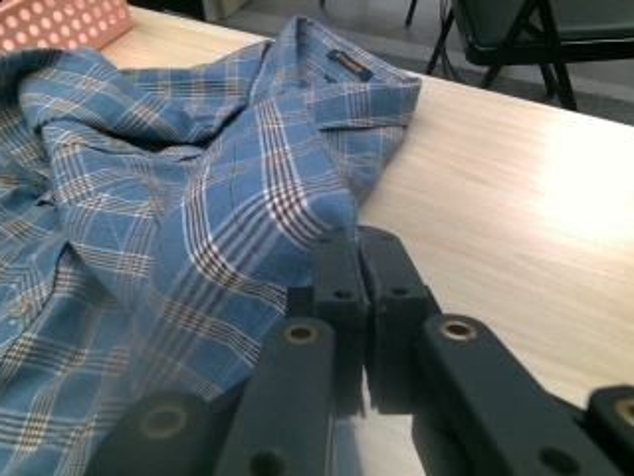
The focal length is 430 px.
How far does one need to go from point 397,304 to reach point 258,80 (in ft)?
1.194

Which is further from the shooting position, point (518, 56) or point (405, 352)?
point (518, 56)

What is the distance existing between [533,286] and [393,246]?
207mm

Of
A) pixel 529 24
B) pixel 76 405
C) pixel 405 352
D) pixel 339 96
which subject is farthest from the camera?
pixel 529 24

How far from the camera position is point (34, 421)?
240mm

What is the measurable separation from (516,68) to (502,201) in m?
1.406

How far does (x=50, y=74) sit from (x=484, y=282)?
0.350 meters

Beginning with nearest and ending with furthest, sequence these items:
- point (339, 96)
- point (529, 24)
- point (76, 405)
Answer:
point (76, 405) → point (339, 96) → point (529, 24)

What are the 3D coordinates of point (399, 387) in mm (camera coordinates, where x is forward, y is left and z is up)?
(83, -16, -29)

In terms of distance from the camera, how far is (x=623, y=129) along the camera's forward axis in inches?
13.68

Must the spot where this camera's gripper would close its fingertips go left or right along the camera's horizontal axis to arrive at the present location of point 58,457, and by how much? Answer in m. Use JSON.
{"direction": "left", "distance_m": 0.148}

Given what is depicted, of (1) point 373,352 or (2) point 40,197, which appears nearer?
(1) point 373,352

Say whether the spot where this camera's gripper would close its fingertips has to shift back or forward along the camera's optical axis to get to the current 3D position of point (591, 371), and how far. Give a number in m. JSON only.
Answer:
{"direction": "forward", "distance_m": 0.124}

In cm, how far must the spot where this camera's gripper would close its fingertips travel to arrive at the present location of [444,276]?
18.3

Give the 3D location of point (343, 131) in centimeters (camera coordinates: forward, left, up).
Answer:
(34.0, -2.1, 8.4)

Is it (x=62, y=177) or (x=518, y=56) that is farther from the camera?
(x=518, y=56)

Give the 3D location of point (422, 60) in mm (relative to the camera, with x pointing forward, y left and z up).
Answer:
(1550, -382, 640)

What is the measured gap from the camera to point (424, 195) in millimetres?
322

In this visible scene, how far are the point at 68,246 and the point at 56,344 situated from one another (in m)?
0.061

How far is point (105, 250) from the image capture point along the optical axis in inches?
9.24

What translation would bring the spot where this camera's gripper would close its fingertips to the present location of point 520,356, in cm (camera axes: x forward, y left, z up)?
(13.2, -10.7, -6.1)

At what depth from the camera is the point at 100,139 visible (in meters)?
0.293

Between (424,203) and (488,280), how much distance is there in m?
0.074

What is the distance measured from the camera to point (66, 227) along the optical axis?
0.809 feet

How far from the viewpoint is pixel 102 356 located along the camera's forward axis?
0.856 ft

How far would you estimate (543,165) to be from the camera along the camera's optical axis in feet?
1.082

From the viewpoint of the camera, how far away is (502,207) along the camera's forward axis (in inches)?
12.19
